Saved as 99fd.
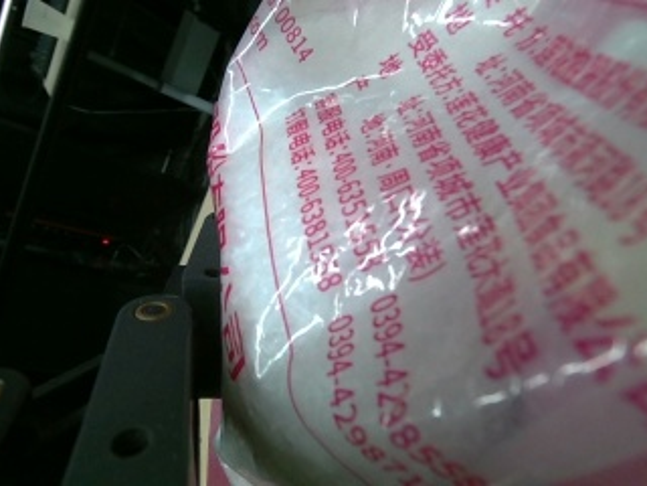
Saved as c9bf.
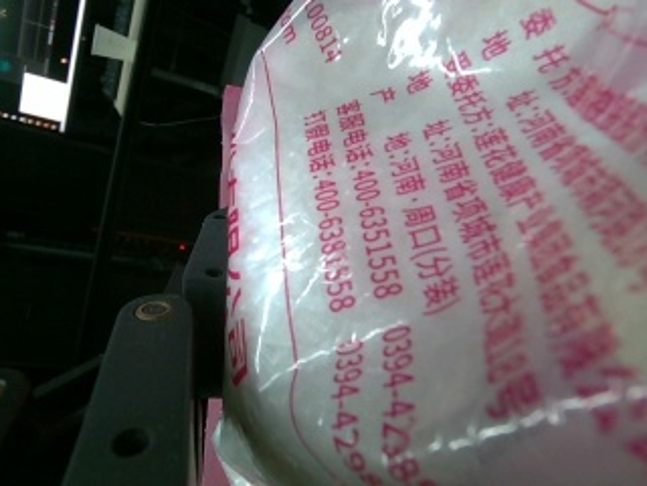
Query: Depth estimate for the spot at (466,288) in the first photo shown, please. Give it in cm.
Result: Approximately 6.0 cm.
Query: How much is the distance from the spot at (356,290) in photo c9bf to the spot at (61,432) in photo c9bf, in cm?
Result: The distance is about 4.9 cm.
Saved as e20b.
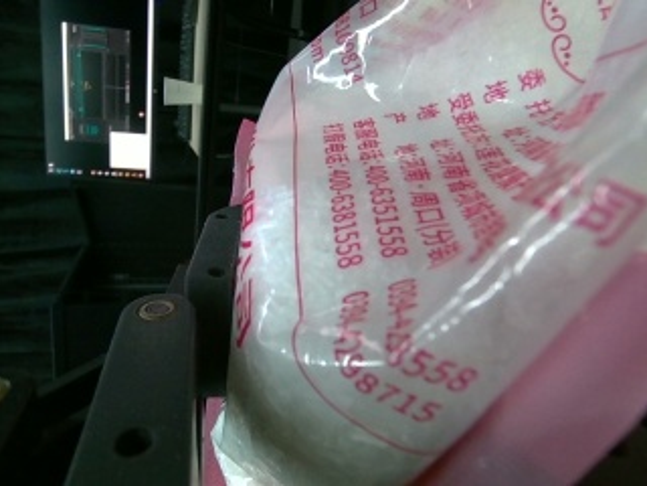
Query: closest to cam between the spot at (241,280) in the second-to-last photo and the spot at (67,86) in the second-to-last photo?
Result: The spot at (241,280) in the second-to-last photo, by the look of it.
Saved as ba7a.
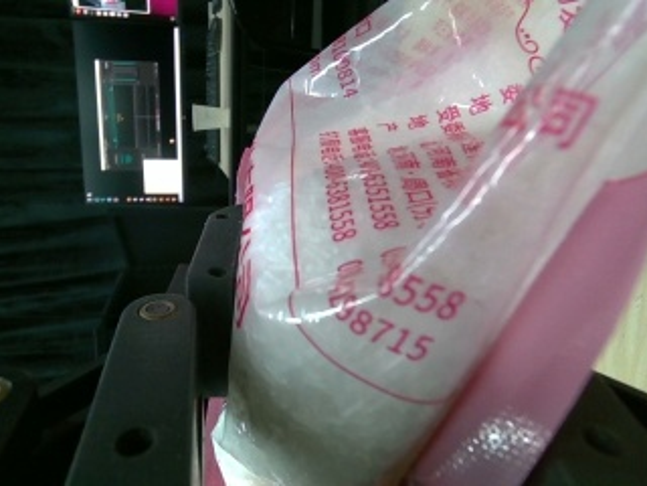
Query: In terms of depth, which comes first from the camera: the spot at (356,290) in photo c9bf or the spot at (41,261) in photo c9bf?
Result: The spot at (356,290) in photo c9bf is in front.
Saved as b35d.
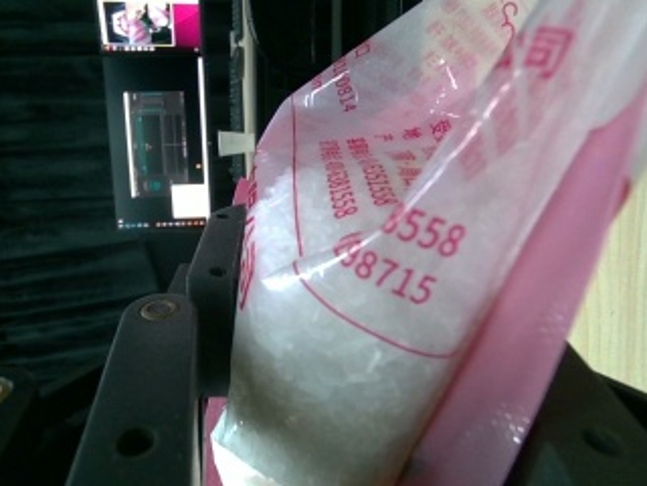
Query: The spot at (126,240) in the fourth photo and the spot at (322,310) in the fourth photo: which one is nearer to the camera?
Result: The spot at (322,310) in the fourth photo, I think.
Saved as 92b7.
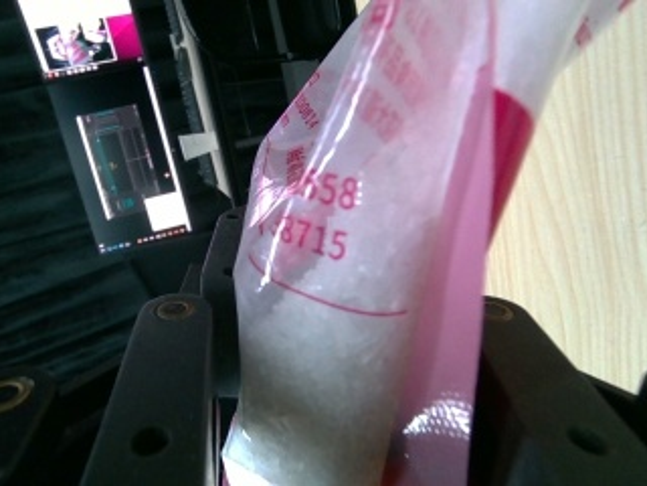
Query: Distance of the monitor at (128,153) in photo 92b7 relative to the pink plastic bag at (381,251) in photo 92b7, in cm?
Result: approx 203.0 cm
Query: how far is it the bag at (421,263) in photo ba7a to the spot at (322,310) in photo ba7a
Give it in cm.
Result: Just about 1.7 cm.
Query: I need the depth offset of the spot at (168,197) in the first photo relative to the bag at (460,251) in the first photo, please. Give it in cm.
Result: Estimated 169.9 cm.
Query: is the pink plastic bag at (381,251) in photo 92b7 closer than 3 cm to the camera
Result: No.
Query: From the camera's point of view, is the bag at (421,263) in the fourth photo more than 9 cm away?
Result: No.
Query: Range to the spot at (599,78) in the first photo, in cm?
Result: I'd say 6.4 cm.
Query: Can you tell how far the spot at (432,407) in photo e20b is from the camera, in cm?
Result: Its depth is about 6.9 cm.
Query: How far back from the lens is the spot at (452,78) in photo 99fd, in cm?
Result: It's roughly 7.6 cm from the lens.
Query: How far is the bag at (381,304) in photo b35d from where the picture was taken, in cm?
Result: 6.6 cm, roughly.
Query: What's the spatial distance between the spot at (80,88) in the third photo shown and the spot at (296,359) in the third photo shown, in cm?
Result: Around 202.9 cm.
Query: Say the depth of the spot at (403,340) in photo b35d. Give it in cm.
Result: Estimated at 6.6 cm.
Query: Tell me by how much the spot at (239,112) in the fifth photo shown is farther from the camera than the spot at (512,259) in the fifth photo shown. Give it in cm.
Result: About 159.6 cm.
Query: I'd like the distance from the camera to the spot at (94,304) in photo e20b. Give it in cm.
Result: 151.6 cm or so.
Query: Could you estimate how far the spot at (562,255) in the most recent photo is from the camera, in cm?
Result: I'd say 31.4 cm.
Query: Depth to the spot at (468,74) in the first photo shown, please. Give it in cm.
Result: 7.5 cm, roughly.
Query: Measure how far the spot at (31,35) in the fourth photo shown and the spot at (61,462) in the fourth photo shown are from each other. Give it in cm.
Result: Somewhere around 252.7 cm.
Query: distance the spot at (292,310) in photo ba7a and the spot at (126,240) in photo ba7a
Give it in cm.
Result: About 221.0 cm.
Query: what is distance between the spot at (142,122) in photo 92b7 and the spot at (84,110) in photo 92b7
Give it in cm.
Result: The distance is about 25.3 cm.
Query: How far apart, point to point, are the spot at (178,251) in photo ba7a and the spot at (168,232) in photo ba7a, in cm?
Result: About 11.1 cm apart.
